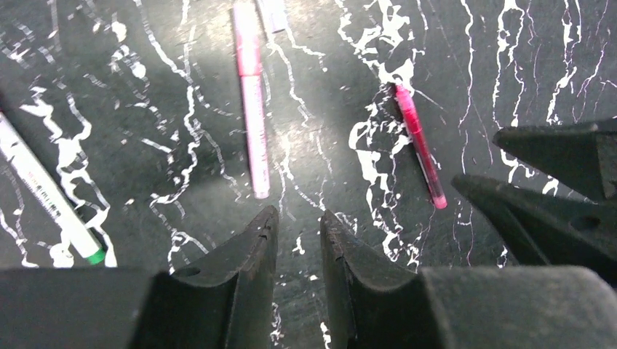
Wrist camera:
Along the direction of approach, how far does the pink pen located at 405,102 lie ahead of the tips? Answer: 105 millimetres
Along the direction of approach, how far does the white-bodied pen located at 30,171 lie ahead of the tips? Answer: 32 millimetres
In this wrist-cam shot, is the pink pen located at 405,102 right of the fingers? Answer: Yes
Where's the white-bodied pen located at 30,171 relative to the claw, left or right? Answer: Left
